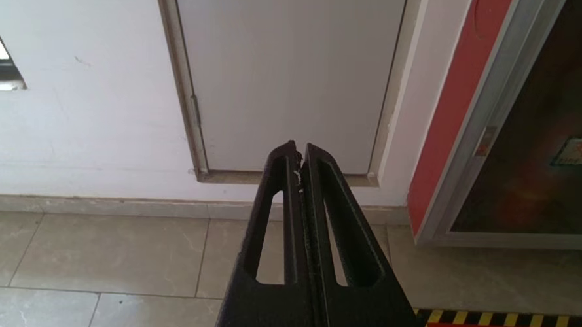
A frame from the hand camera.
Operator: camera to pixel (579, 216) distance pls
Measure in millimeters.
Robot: I'd say 1133 mm.
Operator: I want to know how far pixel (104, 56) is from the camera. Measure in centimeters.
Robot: Pixel (104, 56) sits about 100.4 cm away.
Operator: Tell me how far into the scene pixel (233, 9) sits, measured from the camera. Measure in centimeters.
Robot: Approximately 94.9 cm.
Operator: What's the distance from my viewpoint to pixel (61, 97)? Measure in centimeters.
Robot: Its depth is about 109.0 cm.
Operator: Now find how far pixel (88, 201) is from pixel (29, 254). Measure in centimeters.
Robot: Approximately 25.0 cm.
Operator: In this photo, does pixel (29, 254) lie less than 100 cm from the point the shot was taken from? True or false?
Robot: false
